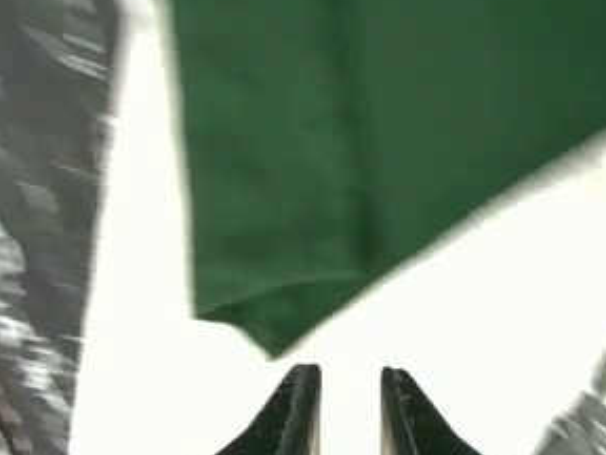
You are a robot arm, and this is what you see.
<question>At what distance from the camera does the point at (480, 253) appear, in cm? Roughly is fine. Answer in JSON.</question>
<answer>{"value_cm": 28}</answer>
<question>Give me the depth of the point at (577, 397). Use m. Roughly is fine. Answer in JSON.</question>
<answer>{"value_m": 0.27}</answer>
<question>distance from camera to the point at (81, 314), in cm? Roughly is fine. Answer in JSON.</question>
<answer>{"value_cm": 45}</answer>
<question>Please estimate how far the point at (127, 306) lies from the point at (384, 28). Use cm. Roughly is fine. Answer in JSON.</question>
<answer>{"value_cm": 21}</answer>
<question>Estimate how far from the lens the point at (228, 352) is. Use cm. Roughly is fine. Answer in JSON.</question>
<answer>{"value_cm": 37}</answer>
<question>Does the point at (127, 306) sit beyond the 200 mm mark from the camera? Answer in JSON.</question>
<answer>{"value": true}</answer>
